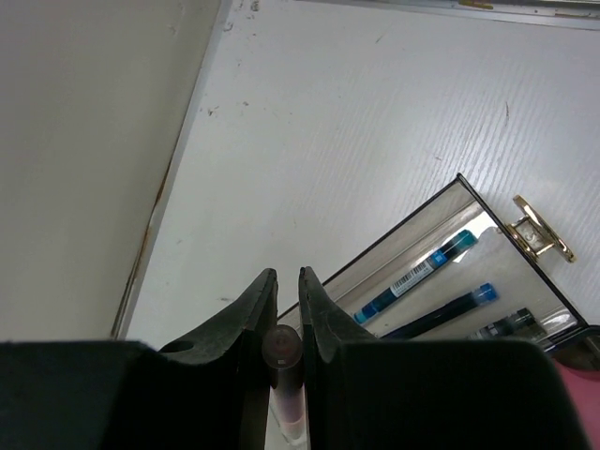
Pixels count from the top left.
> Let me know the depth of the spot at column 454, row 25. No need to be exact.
The spot at column 454, row 25 sits about 234 millimetres away.
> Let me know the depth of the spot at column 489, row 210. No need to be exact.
The spot at column 489, row 210 sits about 207 millimetres away.
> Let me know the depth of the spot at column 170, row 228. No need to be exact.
The spot at column 170, row 228 sits about 378 millimetres away.
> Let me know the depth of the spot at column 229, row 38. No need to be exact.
The spot at column 229, row 38 sits about 346 millimetres away.
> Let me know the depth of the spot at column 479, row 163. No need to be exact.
The spot at column 479, row 163 sits about 222 millimetres away.
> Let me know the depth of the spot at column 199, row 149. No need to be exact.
The spot at column 199, row 149 sits about 360 millimetres away.
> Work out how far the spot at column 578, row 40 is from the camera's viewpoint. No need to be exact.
Approximately 199 millimetres.
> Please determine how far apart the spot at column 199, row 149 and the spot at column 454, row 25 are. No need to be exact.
Straight line: 240 millimetres.
